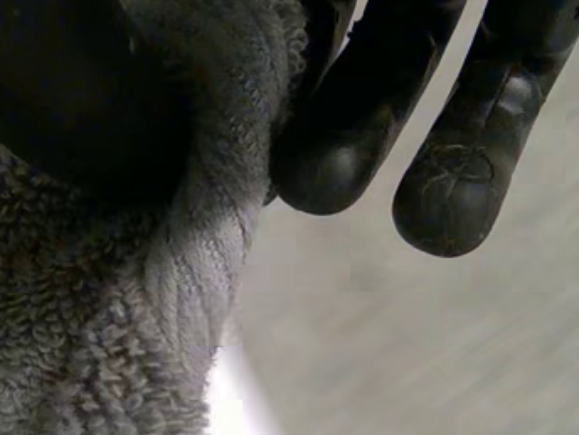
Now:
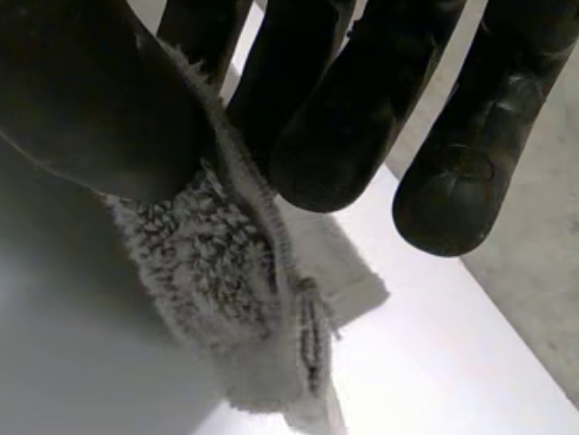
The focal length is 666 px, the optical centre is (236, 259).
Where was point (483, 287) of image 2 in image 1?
[225, 361]
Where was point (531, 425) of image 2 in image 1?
out of view
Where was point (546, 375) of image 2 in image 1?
out of view
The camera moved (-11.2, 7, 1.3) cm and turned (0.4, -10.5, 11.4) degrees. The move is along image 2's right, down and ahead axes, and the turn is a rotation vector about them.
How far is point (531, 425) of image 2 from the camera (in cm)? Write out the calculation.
In image 1: out of view, so can't triangulate
Estimated depth ≈ 54.0 cm
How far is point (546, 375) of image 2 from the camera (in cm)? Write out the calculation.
In image 1: out of view, so can't triangulate
Estimated depth ≈ 63.9 cm
